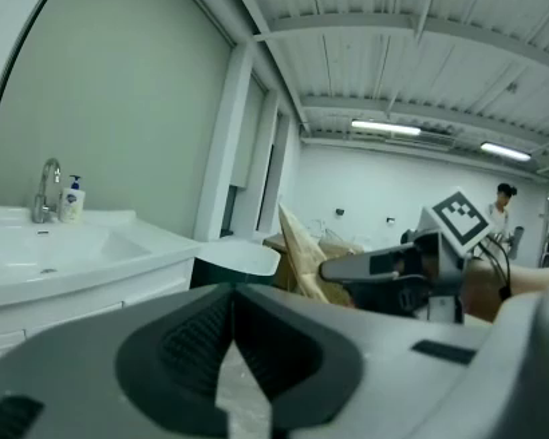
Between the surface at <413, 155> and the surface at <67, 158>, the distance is 517 centimeters.
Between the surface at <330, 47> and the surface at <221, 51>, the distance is 134 centimeters.
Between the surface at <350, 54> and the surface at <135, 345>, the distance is 295 centimeters.
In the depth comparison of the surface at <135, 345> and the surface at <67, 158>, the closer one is the surface at <135, 345>.
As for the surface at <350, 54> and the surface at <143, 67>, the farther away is the surface at <350, 54>.
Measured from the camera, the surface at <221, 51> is 147 centimeters away.
